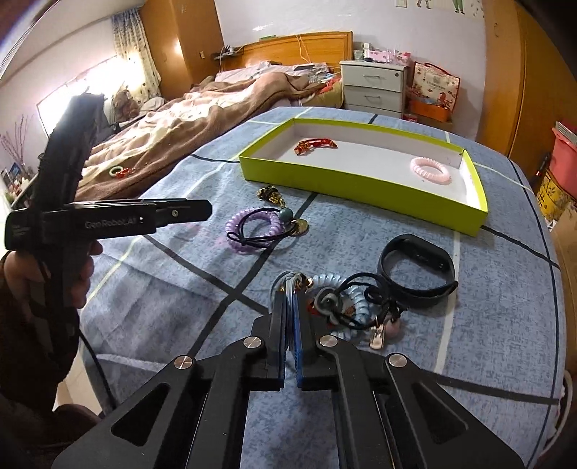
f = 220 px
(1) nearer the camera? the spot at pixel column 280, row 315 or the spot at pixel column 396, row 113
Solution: the spot at pixel column 280, row 315
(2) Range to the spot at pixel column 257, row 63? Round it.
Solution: 63 in
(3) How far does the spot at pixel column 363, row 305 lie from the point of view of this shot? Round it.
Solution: 5 in
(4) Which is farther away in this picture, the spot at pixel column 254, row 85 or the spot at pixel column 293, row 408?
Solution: the spot at pixel column 254, row 85
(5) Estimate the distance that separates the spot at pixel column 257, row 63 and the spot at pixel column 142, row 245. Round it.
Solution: 87 in
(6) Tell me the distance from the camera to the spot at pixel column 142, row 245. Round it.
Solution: 8 in
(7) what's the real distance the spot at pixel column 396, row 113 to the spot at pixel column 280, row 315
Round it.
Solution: 57 in
